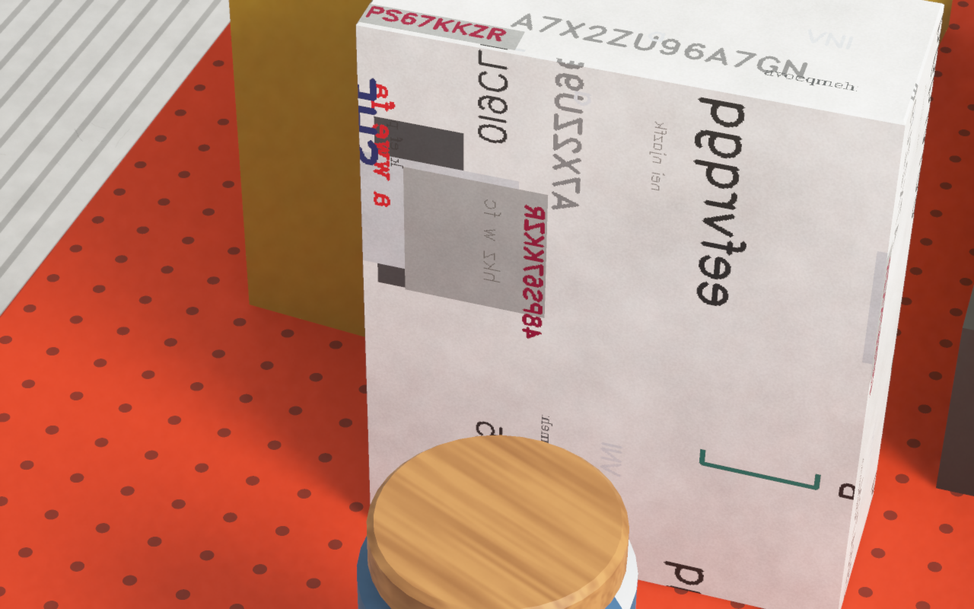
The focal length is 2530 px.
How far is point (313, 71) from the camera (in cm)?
89.8
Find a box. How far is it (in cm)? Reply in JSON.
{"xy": [650, 258], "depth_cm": 78.0}
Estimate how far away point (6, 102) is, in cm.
264.5
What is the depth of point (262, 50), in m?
0.902
